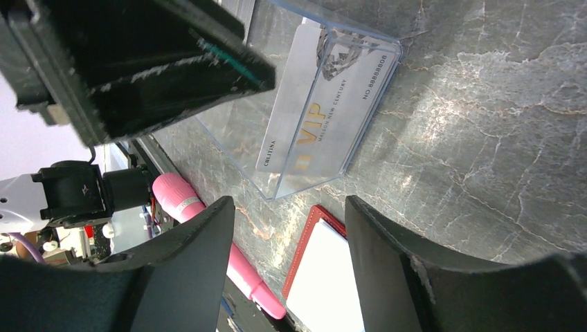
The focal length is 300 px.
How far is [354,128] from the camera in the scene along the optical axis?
0.182 m

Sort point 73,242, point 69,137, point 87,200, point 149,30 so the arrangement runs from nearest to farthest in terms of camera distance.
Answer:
point 149,30, point 87,200, point 69,137, point 73,242

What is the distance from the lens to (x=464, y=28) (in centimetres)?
13.6

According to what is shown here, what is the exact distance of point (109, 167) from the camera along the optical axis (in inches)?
27.37

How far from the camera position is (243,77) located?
136 millimetres

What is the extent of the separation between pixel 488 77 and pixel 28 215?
0.465 meters

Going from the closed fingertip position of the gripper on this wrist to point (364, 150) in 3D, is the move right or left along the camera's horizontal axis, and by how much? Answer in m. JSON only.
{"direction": "right", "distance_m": 0.046}

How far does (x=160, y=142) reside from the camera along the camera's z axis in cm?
44.3

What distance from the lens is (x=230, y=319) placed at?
1.184ft

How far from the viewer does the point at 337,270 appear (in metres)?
0.220

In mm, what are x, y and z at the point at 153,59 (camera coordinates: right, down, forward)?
(-53, -41, 114)

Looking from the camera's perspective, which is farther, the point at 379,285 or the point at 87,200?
the point at 87,200

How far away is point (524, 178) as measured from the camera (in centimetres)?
12.9

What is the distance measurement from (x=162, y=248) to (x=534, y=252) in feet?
0.497

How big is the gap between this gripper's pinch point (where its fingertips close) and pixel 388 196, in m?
0.066

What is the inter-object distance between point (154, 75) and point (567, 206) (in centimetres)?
17.4

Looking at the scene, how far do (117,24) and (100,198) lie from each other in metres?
0.388

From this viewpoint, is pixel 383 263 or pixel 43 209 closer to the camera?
pixel 383 263

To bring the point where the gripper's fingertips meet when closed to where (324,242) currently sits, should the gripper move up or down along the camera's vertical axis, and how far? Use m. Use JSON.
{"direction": "down", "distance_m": 0.039}

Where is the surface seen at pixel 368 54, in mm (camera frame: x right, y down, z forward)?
(40, -59, 156)

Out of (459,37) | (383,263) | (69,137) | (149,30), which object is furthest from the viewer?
(69,137)

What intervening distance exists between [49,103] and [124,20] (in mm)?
42

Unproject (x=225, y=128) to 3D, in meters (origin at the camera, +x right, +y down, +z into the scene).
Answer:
(-0.068, -0.039, 0.303)

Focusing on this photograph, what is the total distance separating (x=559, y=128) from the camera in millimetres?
118

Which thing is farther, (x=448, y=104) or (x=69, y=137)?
(x=69, y=137)

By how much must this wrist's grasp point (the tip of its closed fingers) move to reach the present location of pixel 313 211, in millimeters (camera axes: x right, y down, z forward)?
(18, 16, 76)
